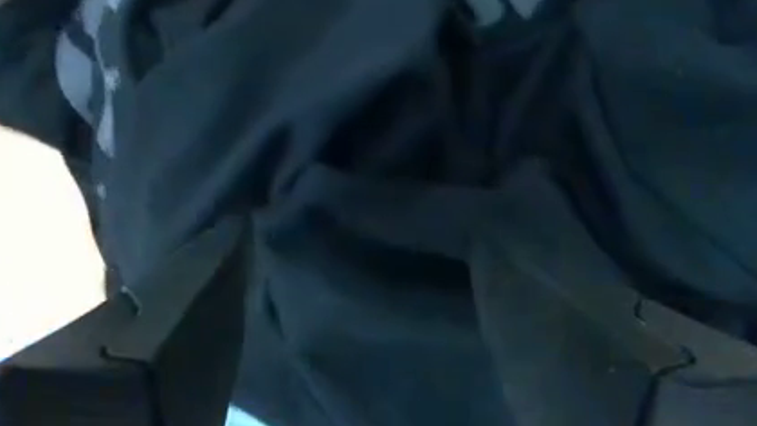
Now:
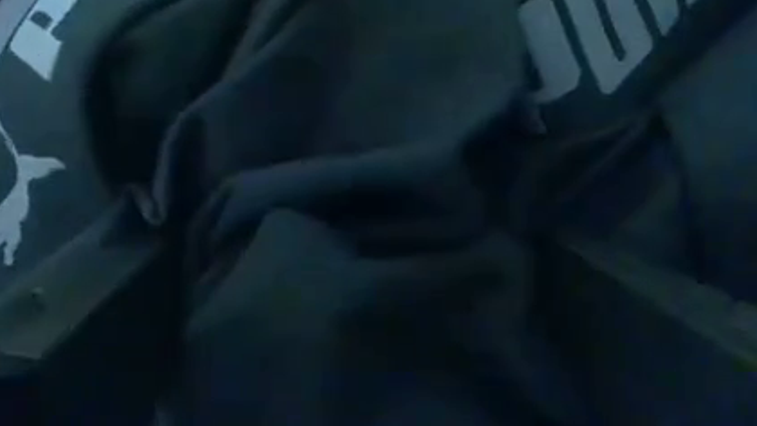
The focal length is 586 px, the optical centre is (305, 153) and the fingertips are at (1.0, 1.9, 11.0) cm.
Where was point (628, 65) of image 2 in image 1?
out of view
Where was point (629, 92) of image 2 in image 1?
[544, 14]
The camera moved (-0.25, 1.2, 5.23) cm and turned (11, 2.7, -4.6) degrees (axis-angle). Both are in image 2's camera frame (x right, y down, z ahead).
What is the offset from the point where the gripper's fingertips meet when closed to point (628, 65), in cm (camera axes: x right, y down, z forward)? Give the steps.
Same point in image 1: out of view, so can't triangulate
Estimated depth ~ 9.0 cm
Right of the camera = (x - centre x) * depth / focal length = (628 - 305) * 9.0 / 586 = 5.0 cm
Down from the camera = (y - centre y) * depth / focal length = (65 - 153) * 9.0 / 586 = -1.4 cm
Offset = (right, down, depth) - fingertips = (5.0, -1.4, 9.0) - (1.0, 1.9, 11.0) = (4.0, -3.3, -2.0) cm
Between the fingers? no
